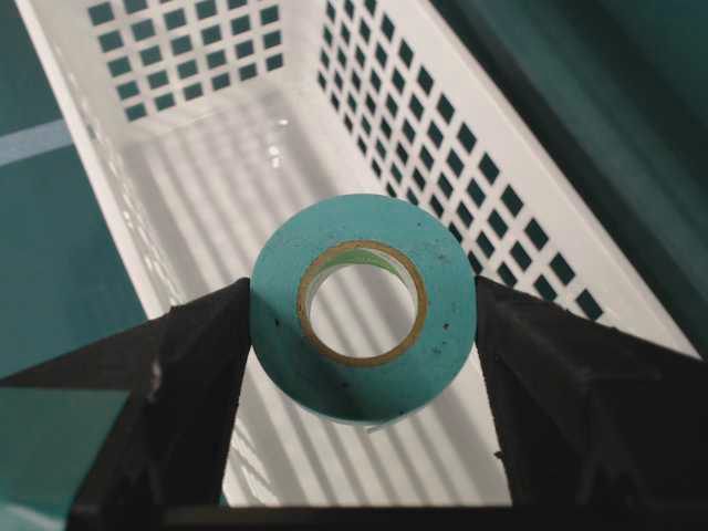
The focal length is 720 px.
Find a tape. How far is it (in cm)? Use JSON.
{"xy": [443, 320], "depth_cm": 14.1}
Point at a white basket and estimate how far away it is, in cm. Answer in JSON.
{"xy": [443, 123], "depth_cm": 28.5}
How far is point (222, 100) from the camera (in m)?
0.392
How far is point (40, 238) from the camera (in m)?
0.358
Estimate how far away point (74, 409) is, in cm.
8.4
